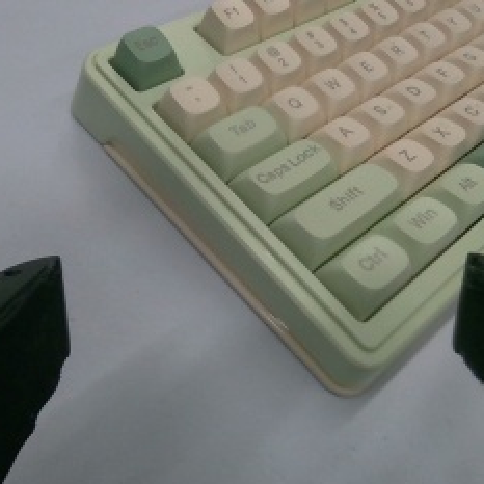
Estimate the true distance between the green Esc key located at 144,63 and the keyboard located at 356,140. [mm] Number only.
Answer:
74
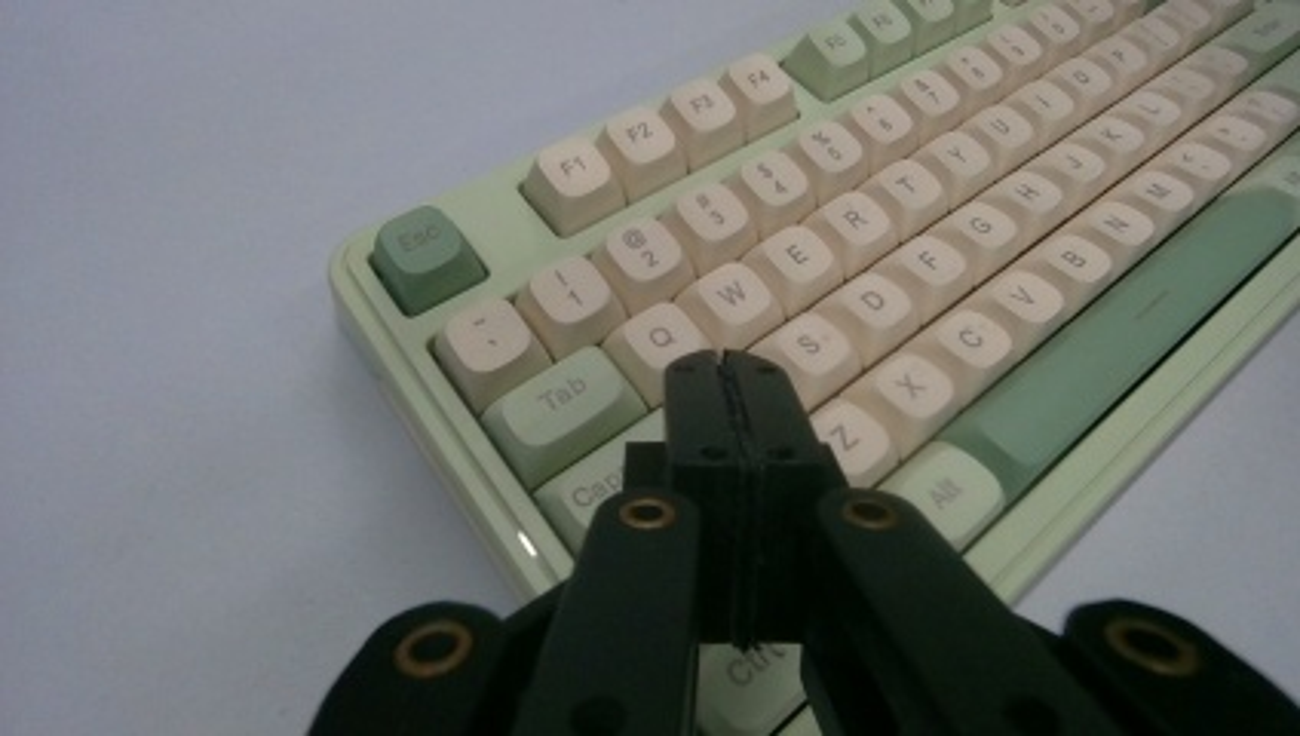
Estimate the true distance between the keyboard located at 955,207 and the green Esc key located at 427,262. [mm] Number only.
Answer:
126
